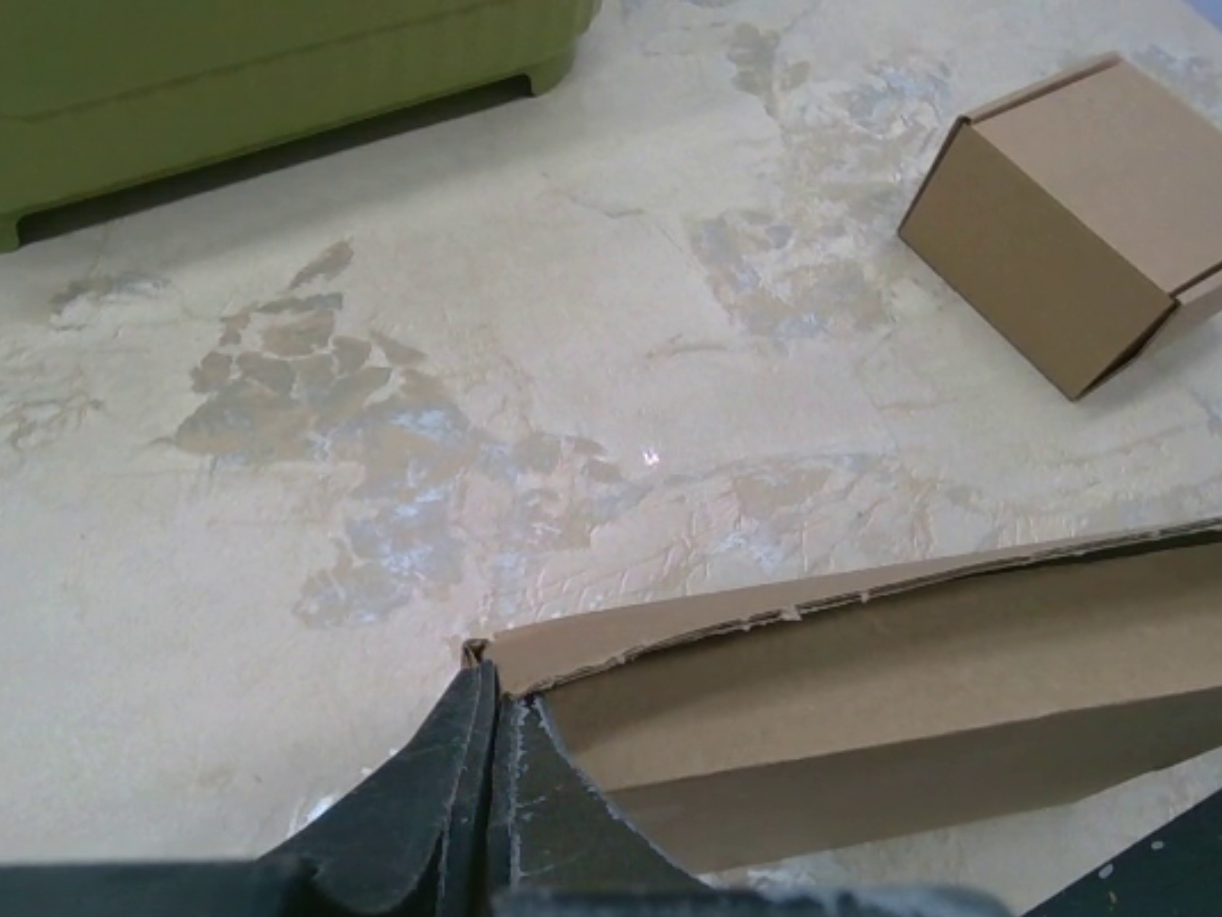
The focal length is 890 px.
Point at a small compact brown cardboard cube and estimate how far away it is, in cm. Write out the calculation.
Location: (1095, 217)
Opposite edges: (992, 324), (1195, 112)
Size in the image = √((1195 − 992)² + (324 − 112)²) = 294 px
Real size ≈ 11.8 cm
Distance from the camera = focal length × real size ÷ size in the image = 890 × 11.8 ÷ 294 = 35.7 cm
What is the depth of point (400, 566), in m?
0.31
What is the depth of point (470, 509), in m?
0.32
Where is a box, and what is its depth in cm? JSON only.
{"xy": [760, 724], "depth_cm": 15.2}
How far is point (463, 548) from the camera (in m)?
0.31
